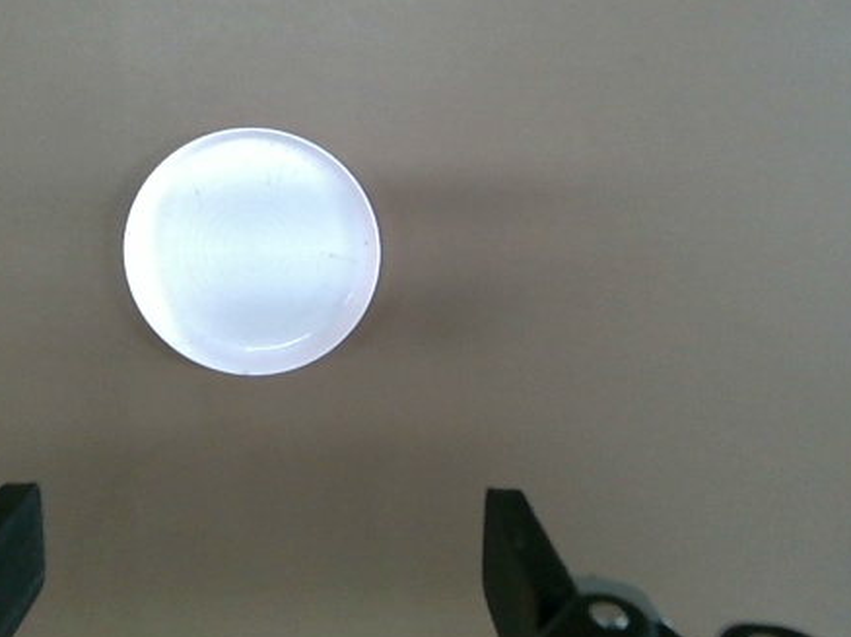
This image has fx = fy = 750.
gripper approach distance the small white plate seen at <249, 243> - 39.9 centimetres.
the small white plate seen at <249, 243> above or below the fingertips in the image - Above.
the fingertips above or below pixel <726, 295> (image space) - Below.
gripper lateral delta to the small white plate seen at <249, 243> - Left: 3.9 centimetres.
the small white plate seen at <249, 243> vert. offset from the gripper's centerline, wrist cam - Up: 0.5 centimetres.
